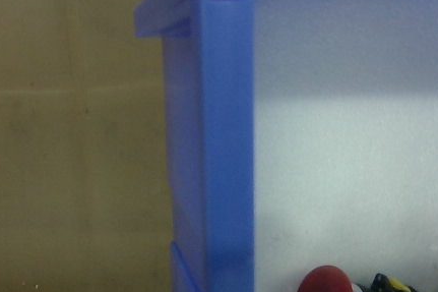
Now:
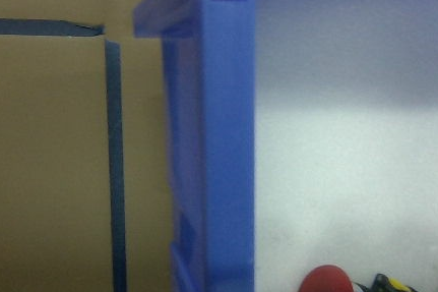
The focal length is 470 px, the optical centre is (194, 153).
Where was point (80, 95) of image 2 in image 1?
out of view
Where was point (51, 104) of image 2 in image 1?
out of view
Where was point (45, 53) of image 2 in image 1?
out of view
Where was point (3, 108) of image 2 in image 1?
out of view
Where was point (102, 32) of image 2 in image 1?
out of view
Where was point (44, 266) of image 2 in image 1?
out of view
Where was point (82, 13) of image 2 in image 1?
out of view
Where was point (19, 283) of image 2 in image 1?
out of view
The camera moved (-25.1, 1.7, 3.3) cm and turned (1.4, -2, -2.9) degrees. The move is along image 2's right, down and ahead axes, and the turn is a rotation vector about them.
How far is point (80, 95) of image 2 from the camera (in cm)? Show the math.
Match in image 1: out of view, so can't triangulate
Estimated depth ≈ 31.5 cm
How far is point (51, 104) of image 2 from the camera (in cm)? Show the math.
Match in image 1: out of view, so can't triangulate
Estimated depth ≈ 31.5 cm
